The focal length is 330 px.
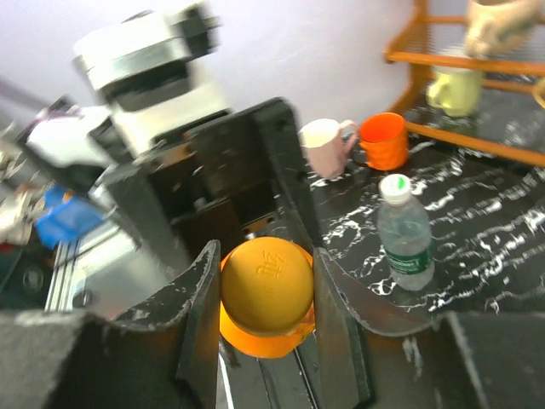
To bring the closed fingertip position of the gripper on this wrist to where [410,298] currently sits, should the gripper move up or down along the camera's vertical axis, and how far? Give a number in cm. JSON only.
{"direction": "down", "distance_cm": 12.1}

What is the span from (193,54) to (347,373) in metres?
0.151

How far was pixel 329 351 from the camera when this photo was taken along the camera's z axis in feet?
0.322

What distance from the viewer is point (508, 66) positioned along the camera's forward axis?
0.509 meters

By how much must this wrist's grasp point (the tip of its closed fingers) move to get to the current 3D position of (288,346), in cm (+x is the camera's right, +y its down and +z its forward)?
(0.8, 5.3, 2.4)

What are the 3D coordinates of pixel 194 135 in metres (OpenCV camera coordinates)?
(-0.044, -0.040, 0.182)

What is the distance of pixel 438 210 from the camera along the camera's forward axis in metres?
0.587

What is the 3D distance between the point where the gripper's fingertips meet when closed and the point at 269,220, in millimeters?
86

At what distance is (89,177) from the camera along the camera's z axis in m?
0.489

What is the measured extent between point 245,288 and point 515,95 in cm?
77.7

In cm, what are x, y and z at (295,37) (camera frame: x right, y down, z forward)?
(3.9, -35.1, 68.0)

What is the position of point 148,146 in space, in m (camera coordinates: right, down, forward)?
(-0.071, -0.035, 0.187)

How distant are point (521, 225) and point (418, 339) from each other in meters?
0.597

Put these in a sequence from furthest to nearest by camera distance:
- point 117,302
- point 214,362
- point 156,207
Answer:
point 117,302
point 156,207
point 214,362

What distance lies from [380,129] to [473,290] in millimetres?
342

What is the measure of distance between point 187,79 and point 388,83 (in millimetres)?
757

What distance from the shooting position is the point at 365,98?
2.703ft

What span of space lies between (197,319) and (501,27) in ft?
2.008

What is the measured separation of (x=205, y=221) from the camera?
0.210 metres

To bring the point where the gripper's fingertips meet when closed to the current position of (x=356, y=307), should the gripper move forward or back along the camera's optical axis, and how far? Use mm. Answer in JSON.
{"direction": "back", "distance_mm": 70}

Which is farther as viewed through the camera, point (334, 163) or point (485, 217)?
point (334, 163)

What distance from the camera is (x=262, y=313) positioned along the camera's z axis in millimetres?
131

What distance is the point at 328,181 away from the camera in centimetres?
73.4

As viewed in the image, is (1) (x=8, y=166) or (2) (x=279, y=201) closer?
(2) (x=279, y=201)

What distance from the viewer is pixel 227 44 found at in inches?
25.75

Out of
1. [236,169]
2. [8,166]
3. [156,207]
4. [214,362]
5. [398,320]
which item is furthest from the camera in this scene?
[8,166]
